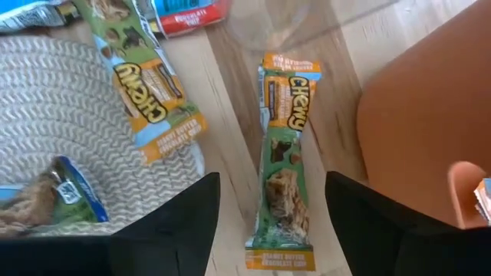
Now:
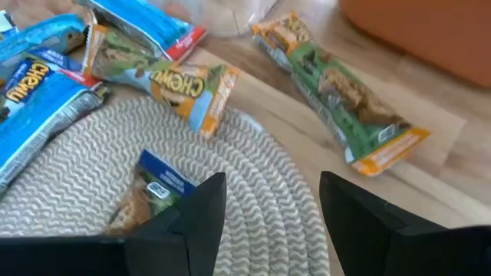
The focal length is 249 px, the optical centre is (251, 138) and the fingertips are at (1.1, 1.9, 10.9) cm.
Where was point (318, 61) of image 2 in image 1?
[287, 157]
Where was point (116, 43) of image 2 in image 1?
out of view
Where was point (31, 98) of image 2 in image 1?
out of view
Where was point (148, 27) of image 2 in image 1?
out of view
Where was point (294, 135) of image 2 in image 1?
[228, 188]
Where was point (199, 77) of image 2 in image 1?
[165, 108]
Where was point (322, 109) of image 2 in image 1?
[260, 192]
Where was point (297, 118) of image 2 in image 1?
[241, 179]
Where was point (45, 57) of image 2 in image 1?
out of view
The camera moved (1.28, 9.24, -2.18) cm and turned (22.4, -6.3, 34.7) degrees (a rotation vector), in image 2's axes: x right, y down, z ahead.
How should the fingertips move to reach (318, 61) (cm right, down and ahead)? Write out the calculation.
Match in image 1: (287, 157)
Lens distortion: small
Without the rotation = (287, 157) rotated by (-22.4, 6.3, -34.7) degrees = (355, 222)
Shift in y = 222 − 61 = 161 px
Pixels from centre = 222 − 138 = 84 px
Depth = (focal length × move down − pixels from centre × move ahead) ÷ shift = (249 × 9.24 − 84 × (-2.18)) ÷ 161 = (2300.76 − (-183.12)) ÷ 161 = 2483.88 ÷ 161 = 15.4 cm
Right of the camera = (x − centre x) × depth ÷ focal length = (318 − 251) × 15.4 ÷ 249 = 4.1 cm
Down from the camera = (y − centre y) × depth ÷ focal length = (61 − 138) × 15.4 ÷ 249 = -4.8 cm
Offset = (right, down, depth) − fingertips = (4.1, -4.8, 15.4) − (1.1, 1.9, 10.9) = (3.0, -6.7, 4.5) cm
Would closing now pinch that exact spot? no
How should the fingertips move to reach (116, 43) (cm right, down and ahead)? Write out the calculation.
Match in image 1: out of view, so can't triangulate
Depth by eye ≈ 18.2 cm
Right of the camera = (x − centre x) × depth ÷ focal length = (116 − 251) × 18.2 ÷ 249 = -9.9 cm
Down from the camera = (y − centre y) × depth ÷ focal length = (43 − 138) × 18.2 ÷ 249 = -6.9 cm
Offset = (right, down, depth) − fingertips = (-9.9, -6.9, 18.2) − (1.1, 1.9, 10.9) = (-11.0, -8.8, 7.3) cm
Would closing now pinch that exact spot? no
